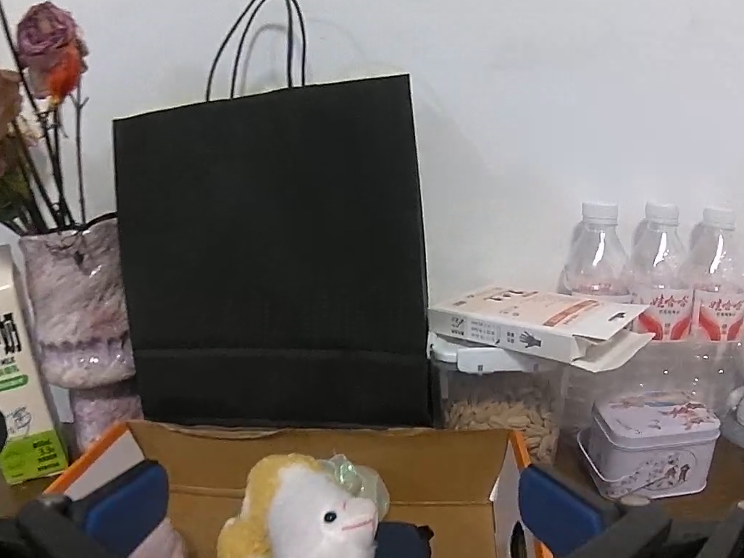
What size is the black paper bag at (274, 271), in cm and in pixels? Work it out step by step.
Actual size ≈ 26.3 cm
Edge pixels: (259, 93), (288, 427)
Size in the image = sqrt((288 - 259)^2 + (427 - 93)^2) = 335 px
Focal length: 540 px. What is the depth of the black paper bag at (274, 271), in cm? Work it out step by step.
Depth = focal length * actual size / size in the image = 540 * 26.3 / 335 = 42.4 cm
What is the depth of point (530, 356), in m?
0.38
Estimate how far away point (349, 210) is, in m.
0.37
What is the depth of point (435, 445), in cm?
39.5
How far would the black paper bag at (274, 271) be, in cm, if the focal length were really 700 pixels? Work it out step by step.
Depth = focal length * actual size / size in the image = 700 * 26.3 / 335 = 55.0 cm
